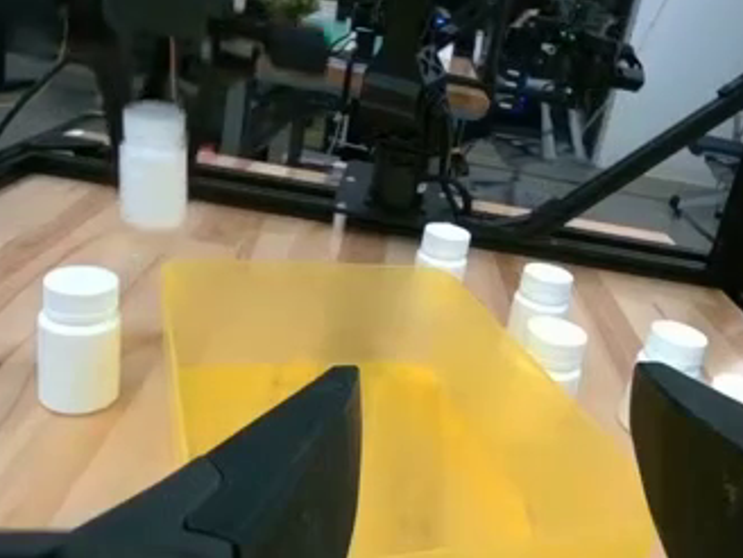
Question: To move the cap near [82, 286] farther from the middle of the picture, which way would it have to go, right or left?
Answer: left

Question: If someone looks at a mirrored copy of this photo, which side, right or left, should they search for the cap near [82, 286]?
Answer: right

